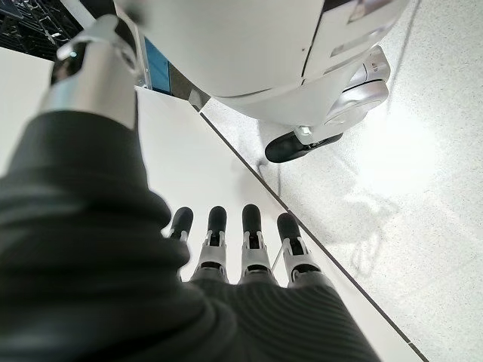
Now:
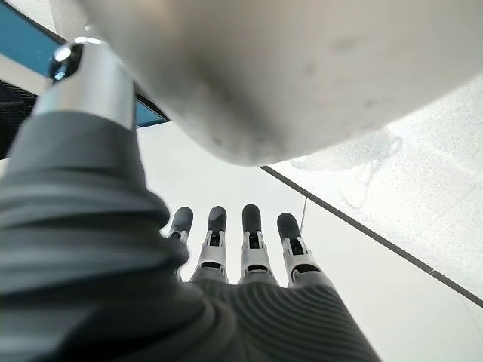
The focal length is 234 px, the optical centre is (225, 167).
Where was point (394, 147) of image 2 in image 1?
[399, 193]
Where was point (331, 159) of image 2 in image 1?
[330, 188]
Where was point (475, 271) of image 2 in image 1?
[455, 355]
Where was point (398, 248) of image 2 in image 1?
[378, 307]
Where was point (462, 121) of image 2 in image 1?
[476, 182]
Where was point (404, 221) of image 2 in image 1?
[391, 277]
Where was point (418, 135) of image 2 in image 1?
[427, 185]
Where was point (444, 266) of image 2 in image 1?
[423, 341]
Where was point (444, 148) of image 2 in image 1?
[451, 207]
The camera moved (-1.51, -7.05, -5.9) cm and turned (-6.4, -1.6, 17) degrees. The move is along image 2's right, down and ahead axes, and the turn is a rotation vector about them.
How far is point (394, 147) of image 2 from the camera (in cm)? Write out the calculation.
In image 1: (399, 193)
Lens distortion: too large to triangulate
Depth by eye ≈ 56.9 cm
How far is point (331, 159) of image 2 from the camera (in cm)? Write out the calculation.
In image 1: (330, 188)
Lens distortion: small
Without the rotation = (330, 188) rotated by (6.4, 1.6, -17) degrees = (336, 129)
Shift in y = 129 - 159 = -30 px
Pixels from centre = 129 - 167 = -38 px
Depth = (focal length × move down - pixels from centre × move ahead) / shift = (234 × (-7.05) - (-38) × (-5.9)) / (-30) = (-1649.7 - 224.2) / (-30) = -1873.9 / (-30) = 62.5 cm
